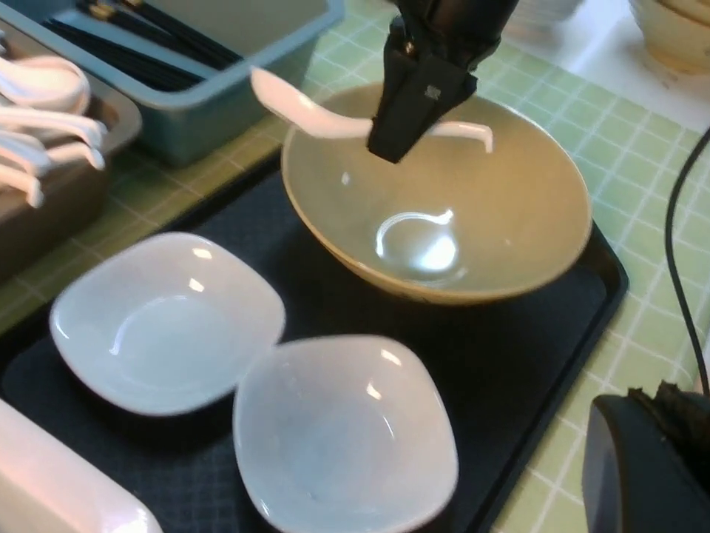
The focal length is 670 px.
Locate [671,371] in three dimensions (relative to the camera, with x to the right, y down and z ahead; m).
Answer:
(0.236, 0.078, 0.485)

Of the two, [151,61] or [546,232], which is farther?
[151,61]

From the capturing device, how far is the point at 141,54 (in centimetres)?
65.2

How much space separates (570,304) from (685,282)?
0.119m

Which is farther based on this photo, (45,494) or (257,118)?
(257,118)

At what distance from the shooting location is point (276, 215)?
0.540m

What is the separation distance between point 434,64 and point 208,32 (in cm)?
41.0

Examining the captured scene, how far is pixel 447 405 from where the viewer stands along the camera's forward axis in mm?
440

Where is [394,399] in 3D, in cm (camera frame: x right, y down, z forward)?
(2.5, 8.4, 42.0)

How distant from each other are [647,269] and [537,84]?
0.275 meters

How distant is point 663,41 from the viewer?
0.753 m

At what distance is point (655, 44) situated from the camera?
2.539ft

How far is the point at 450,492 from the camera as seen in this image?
1.219 ft

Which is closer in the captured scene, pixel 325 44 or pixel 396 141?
pixel 396 141

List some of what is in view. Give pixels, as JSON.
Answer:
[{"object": "white spoon", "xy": [295, 110]}]

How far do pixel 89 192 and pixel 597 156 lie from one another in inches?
18.24

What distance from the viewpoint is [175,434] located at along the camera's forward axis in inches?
16.03

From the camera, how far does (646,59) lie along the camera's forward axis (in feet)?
2.623
